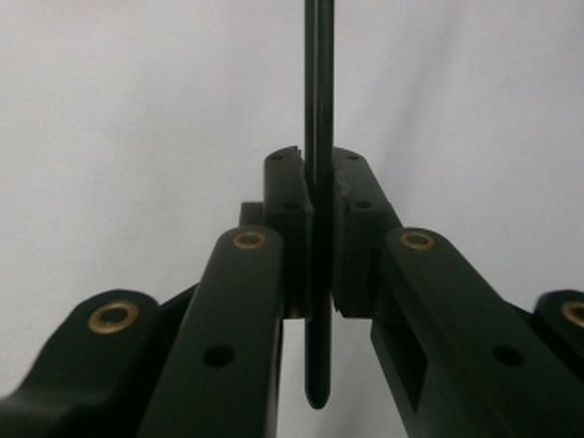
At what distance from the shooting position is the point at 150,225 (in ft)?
0.536

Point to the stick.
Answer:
(318, 110)

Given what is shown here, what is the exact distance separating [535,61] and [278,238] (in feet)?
0.497

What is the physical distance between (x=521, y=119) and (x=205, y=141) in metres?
0.129

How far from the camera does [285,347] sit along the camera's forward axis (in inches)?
5.55

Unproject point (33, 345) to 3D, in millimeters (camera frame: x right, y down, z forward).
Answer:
(-103, 51, 155)

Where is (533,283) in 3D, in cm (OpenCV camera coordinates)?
(8.5, 2.3, 13.9)

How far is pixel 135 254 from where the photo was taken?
0.526ft

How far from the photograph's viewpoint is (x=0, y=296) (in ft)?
0.534

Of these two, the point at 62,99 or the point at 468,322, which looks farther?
the point at 62,99

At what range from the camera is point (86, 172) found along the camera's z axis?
175 millimetres

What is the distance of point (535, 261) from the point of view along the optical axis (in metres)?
0.141

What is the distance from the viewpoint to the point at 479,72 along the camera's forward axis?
6.47 inches

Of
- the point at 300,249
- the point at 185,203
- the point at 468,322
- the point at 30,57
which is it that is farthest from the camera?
the point at 30,57

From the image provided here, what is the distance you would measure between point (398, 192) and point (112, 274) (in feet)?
0.392

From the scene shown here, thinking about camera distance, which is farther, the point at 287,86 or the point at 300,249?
the point at 287,86

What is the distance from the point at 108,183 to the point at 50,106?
0.056m

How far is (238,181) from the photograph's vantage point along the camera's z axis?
0.164 metres
